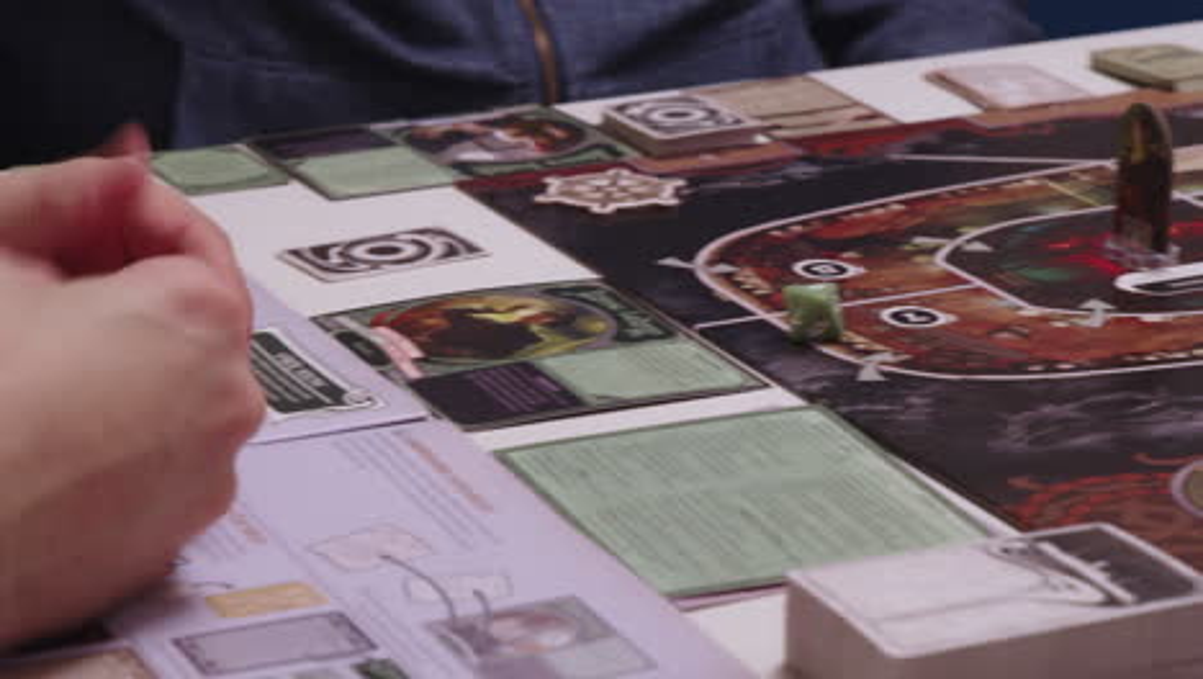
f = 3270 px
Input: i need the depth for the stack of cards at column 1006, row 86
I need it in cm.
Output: 134.0
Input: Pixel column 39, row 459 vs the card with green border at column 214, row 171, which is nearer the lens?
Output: pixel column 39, row 459
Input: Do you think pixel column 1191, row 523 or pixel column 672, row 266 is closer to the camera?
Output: pixel column 1191, row 523
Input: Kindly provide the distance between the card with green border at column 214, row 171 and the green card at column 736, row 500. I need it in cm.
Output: 37.2
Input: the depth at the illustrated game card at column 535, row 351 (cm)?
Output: 104.9
